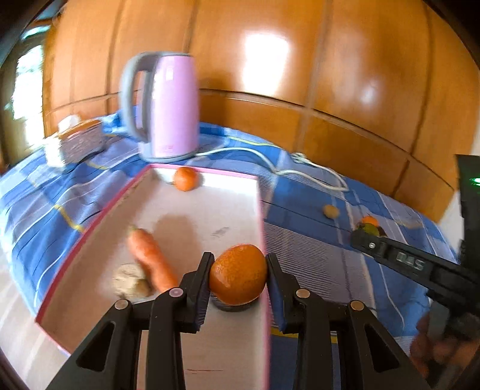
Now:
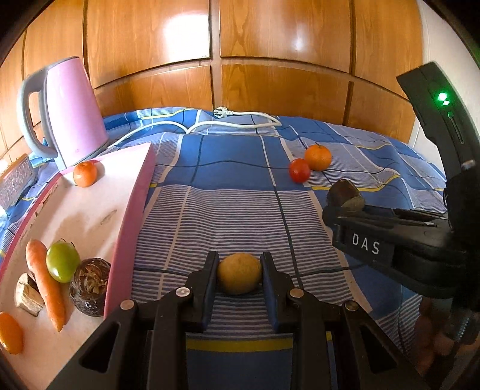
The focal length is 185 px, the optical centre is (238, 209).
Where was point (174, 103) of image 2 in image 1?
[260, 133]
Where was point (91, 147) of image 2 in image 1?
[184, 150]
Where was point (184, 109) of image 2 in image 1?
[268, 144]
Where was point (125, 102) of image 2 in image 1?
[215, 113]
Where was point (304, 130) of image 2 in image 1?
[363, 197]
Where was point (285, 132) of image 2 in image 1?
[349, 196]
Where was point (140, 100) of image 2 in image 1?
[231, 119]
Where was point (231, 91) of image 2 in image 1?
[312, 141]
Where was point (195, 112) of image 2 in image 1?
[278, 150]
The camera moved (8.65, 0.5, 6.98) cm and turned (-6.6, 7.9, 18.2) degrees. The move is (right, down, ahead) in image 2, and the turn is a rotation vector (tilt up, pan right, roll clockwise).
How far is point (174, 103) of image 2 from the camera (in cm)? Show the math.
Match in image 1: (260, 133)
Lens distortion: too large to triangulate
Depth by eye ~ 40.8 cm
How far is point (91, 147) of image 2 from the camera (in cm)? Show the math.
Match in image 1: (184, 150)
Lens distortion: too large to triangulate
Depth by eye ~ 26.7 cm
